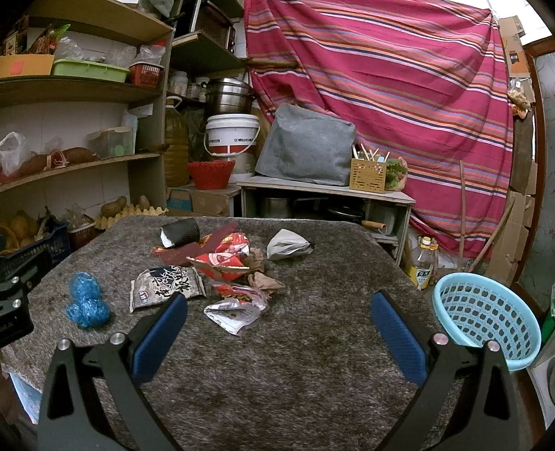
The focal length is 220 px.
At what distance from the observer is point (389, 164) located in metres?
0.96

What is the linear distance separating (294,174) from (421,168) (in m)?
0.78

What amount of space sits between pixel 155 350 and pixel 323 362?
18.6 centimetres

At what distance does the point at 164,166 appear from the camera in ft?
2.96

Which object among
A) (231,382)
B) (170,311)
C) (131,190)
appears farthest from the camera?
(131,190)

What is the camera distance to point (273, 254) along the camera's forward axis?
0.40 metres

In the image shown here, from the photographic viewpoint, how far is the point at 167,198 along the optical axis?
95.9 centimetres

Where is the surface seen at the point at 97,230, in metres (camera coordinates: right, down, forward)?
(-0.767, 0.020, 0.721)

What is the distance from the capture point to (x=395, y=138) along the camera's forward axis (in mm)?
1066

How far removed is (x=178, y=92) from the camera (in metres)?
0.96

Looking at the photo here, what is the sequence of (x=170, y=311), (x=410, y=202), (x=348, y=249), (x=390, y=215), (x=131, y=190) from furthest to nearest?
(x=131, y=190) → (x=390, y=215) → (x=410, y=202) → (x=348, y=249) → (x=170, y=311)

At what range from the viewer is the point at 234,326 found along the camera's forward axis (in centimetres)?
24.5

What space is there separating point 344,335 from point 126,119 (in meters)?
1.14

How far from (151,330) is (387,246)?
3.472 feet

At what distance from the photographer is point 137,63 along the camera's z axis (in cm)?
57.6

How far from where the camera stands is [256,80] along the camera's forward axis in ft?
3.89

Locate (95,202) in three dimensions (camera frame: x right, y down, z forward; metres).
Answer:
(-0.840, -0.107, 0.772)

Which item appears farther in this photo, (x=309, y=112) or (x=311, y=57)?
(x=311, y=57)

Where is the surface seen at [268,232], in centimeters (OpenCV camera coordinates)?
(-2.3, 1.7, 54.2)

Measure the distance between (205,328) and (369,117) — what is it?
1255 millimetres

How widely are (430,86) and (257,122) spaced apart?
106.5 cm

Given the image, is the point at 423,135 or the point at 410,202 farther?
the point at 423,135

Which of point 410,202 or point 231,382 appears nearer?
point 231,382
